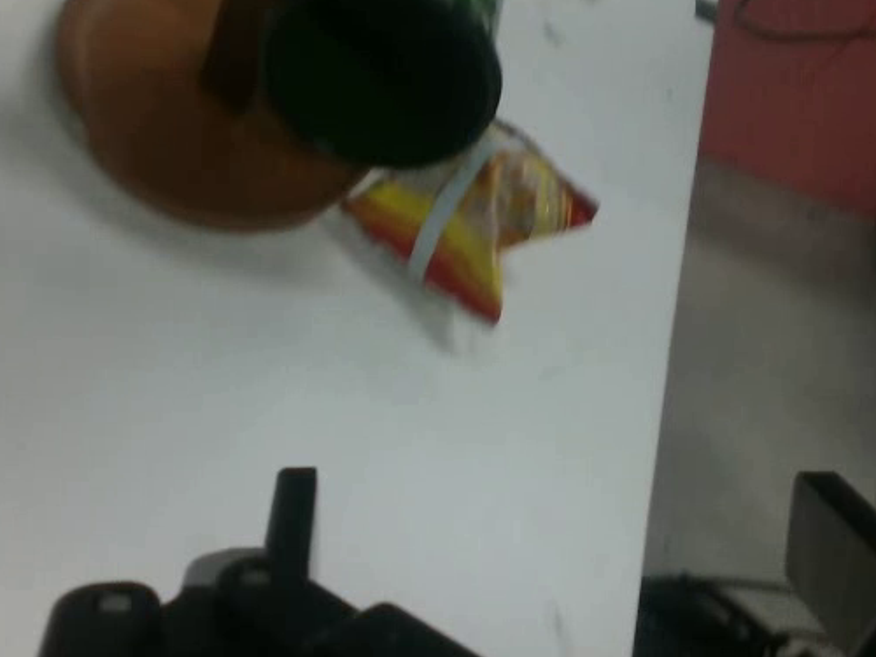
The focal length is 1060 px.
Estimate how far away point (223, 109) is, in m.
0.48
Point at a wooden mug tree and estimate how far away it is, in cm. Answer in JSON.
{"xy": [162, 25], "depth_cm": 48.7}
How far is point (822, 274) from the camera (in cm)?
135.2
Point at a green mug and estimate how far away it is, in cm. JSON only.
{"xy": [382, 72], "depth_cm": 44.2}
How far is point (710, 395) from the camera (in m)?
1.23
